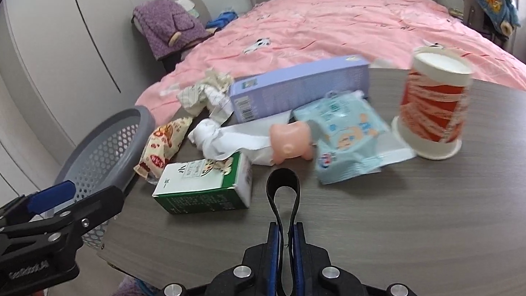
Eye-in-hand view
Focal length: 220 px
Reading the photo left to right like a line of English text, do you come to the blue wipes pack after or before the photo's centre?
after
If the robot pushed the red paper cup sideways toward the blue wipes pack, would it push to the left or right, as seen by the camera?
left
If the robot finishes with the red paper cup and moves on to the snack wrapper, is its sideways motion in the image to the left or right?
left
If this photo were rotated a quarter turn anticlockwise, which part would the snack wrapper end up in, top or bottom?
bottom
